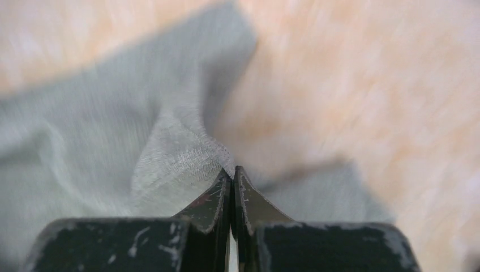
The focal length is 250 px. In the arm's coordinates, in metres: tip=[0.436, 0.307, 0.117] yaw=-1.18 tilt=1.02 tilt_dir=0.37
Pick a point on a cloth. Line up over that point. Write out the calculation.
Cloth: pixel (110, 152)
Going straight down, the gripper lands at: (231, 172)
Offset right in the image ≈ -0.120 m
Offset up in the image ≈ 0.019 m
Image right, in the arm's axes = (cos(yaw), sin(yaw)) = (cos(-1.18), sin(-1.18)) = (0.381, -0.925)
Image up, in the arm's axes = (-sin(yaw), cos(yaw)) = (0.925, 0.381)
Move = offset right × image right + offset up × image up = -0.120 × (0.381, -0.925) + 0.019 × (0.925, 0.381) = (-0.028, 0.118) m
Target = tip + move = (0.436, 0.307) + (-0.028, 0.118) = (0.408, 0.425) m
Length of the move = √((-0.028)² + 0.118²) = 0.121 m
Lined up before moving (within 0.02 m)? 0.121 ≥ 0.02, so no
